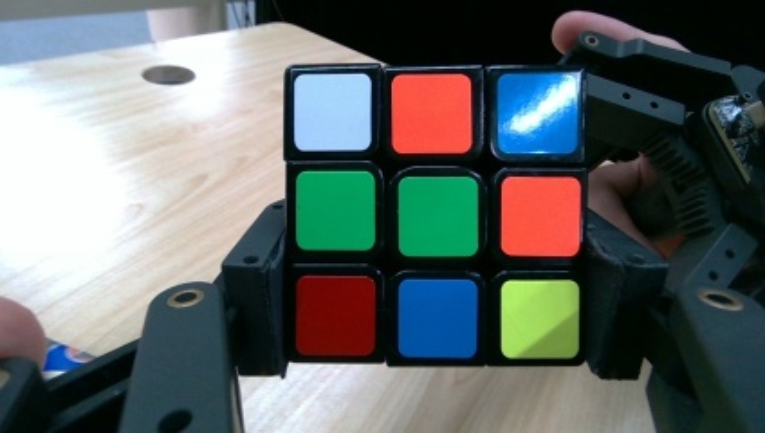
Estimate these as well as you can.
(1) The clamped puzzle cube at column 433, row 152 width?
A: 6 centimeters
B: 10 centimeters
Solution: A: 6 centimeters
